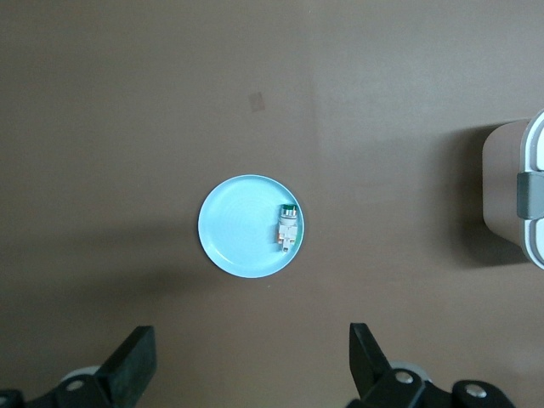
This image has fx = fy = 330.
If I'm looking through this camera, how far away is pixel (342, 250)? 600 mm
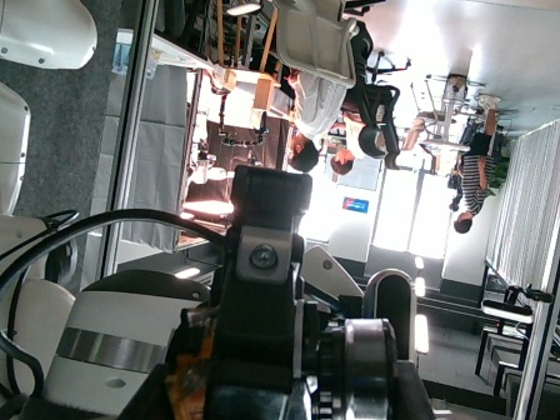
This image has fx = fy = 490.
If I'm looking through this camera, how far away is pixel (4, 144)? 602 mm
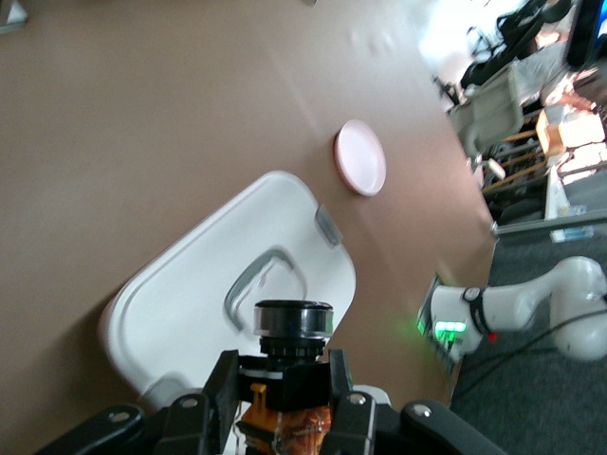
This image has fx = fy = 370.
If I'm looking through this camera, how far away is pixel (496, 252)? 1550 mm
